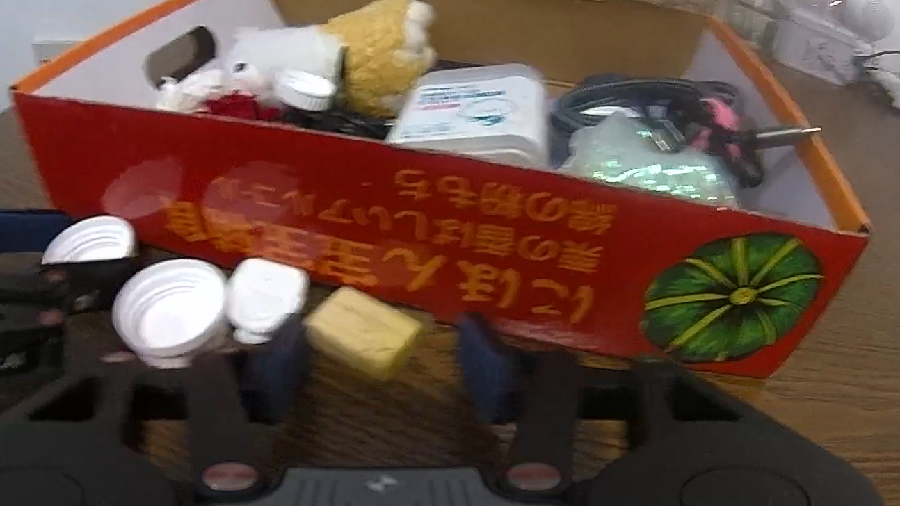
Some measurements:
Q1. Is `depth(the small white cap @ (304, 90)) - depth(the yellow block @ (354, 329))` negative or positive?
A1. Positive.

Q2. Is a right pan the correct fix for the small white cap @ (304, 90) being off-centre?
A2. No.

